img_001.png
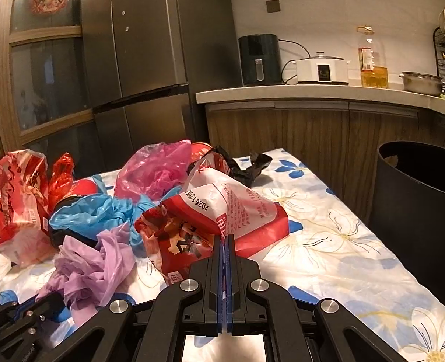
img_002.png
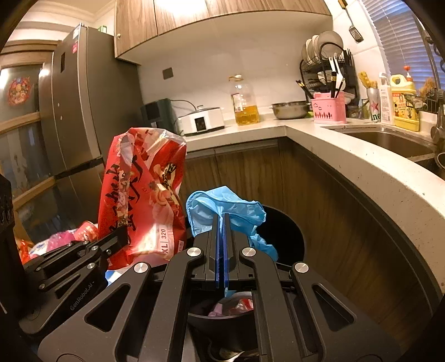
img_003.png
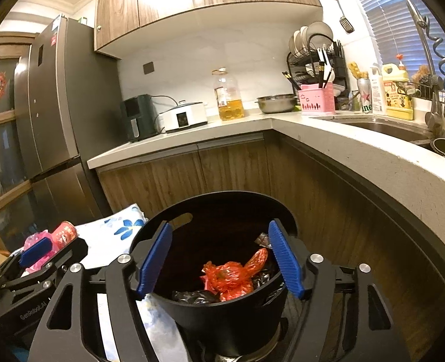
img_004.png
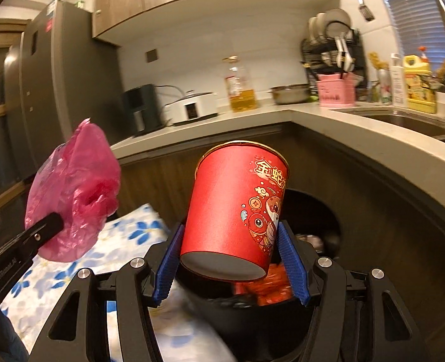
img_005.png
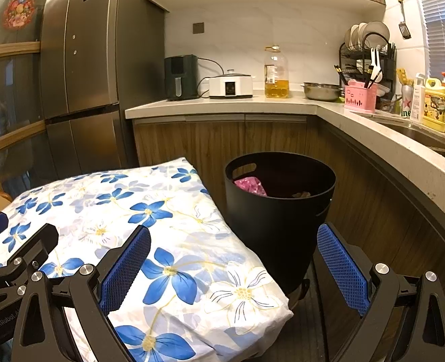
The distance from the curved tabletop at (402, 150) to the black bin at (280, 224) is 0.255 meters.
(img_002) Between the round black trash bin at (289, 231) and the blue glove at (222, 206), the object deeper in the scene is the round black trash bin.
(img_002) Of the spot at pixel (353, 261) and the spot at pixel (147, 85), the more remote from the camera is the spot at pixel (147, 85).
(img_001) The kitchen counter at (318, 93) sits 0.726 meters from the camera.
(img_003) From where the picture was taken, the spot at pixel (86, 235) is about 0.394 meters away.
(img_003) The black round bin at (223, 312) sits 0.128 meters from the camera.
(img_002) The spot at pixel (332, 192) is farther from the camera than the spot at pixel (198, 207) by 0.225 meters.
